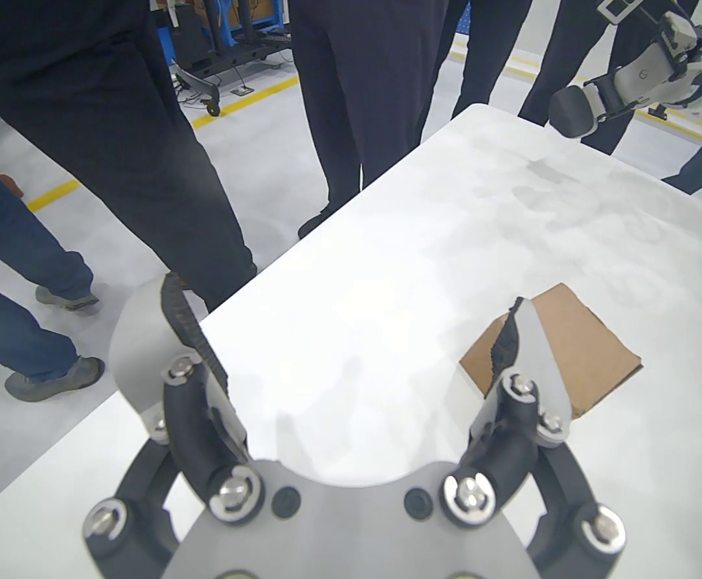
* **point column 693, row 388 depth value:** 0.289 meters.
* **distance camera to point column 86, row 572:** 0.177 meters.
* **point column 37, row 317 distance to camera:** 0.970 meters.
